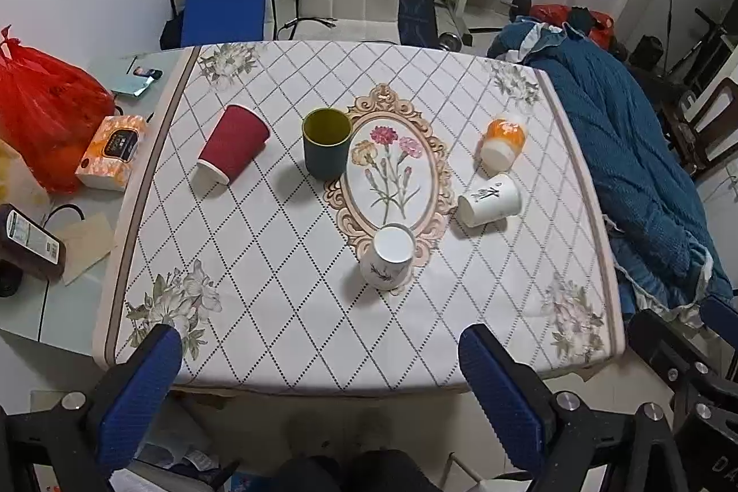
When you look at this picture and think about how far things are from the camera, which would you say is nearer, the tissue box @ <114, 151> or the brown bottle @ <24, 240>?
The brown bottle.
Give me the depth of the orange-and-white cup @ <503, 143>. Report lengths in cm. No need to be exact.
Around 52 centimetres.
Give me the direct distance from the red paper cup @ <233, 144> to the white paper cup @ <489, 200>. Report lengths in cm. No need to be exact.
Around 40 centimetres.
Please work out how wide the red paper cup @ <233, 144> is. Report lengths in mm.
Around 80 millimetres.
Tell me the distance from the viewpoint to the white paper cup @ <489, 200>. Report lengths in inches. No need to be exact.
Around 19 inches.
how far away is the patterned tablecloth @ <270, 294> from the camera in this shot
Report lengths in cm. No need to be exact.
Around 48 centimetres.
